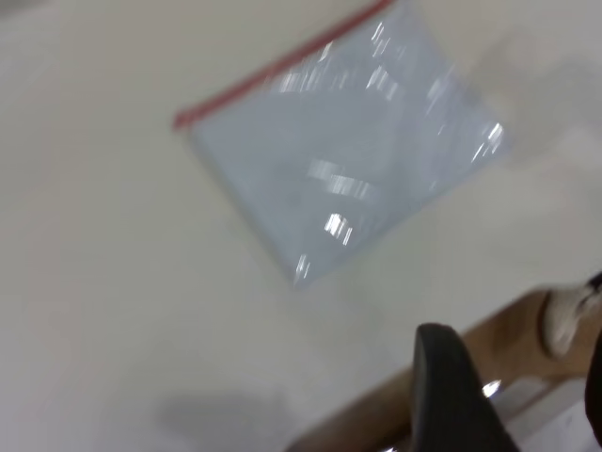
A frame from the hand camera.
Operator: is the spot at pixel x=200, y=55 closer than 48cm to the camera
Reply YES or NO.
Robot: NO
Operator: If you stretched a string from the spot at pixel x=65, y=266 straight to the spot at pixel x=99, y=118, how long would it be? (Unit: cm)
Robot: 16.7cm
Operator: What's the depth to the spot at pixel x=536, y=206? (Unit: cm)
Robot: 68.0cm
